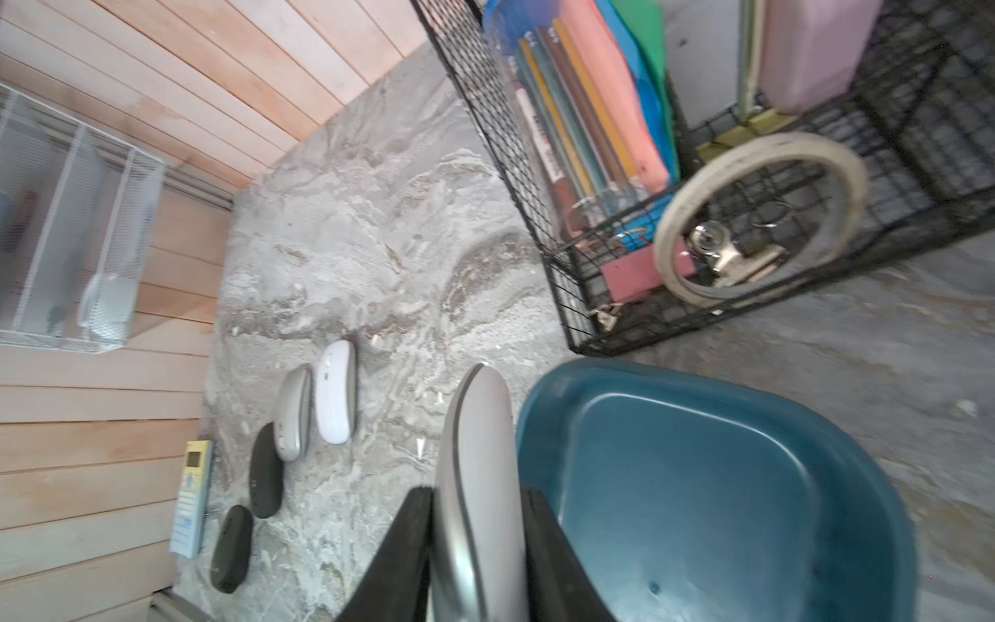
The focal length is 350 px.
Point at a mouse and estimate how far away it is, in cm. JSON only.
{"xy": [337, 364], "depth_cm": 40.4}
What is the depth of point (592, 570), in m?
0.234
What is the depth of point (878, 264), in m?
0.189
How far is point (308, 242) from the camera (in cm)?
53.6
